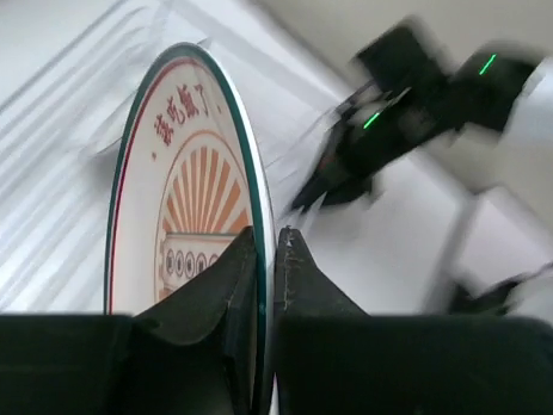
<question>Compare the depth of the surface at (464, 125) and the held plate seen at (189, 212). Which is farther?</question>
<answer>surface at (464, 125)</answer>
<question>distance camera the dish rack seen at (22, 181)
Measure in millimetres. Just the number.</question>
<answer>515</answer>
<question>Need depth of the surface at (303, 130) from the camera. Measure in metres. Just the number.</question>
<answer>0.69</answer>
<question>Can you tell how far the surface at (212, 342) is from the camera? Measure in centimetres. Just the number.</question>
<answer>6</answer>
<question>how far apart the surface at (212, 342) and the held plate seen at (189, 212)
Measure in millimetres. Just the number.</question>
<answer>143</answer>
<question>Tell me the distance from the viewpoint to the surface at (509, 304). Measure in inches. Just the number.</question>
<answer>22</answer>
